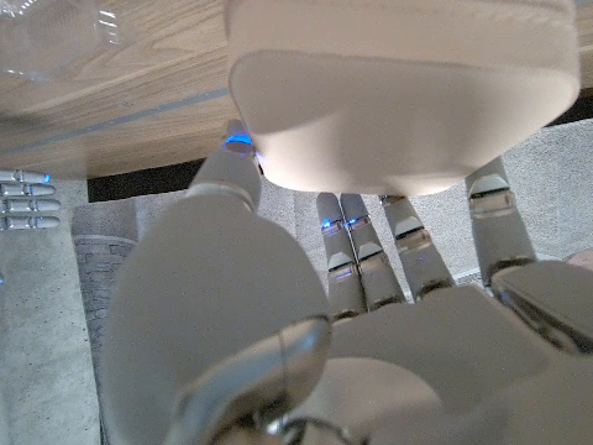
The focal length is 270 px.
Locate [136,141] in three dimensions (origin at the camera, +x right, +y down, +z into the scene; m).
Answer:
(-0.312, -0.145, 0.574)

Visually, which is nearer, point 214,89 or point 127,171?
point 214,89

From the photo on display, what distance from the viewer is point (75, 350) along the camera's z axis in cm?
88.6

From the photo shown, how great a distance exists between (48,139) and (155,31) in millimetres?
423

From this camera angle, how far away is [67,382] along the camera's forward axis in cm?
87.0

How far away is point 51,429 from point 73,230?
1.800ft

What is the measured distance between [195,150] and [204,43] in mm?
379

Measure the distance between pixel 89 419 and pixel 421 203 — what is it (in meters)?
1.175

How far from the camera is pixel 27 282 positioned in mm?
797

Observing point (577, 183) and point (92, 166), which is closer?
point (577, 183)

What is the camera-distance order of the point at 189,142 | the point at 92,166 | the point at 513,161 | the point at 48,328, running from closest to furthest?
the point at 513,161, the point at 189,142, the point at 92,166, the point at 48,328

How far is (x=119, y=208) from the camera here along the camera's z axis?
0.778m

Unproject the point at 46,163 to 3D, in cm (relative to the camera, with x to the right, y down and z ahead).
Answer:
(-59.5, -12.7, 71.2)

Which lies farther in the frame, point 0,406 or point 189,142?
point 0,406

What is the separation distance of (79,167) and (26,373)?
1.789 ft

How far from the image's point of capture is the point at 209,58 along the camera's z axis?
12.40 inches

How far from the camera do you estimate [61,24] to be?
234 millimetres

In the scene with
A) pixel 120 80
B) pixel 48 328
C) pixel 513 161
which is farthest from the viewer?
pixel 48 328

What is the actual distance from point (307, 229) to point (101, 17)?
1.361 feet

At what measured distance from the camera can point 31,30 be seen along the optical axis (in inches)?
9.66

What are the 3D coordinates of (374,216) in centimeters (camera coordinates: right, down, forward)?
(14.7, -0.9, 49.9)

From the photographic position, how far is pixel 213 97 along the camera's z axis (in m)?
0.400

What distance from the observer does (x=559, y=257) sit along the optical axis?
39.0 centimetres
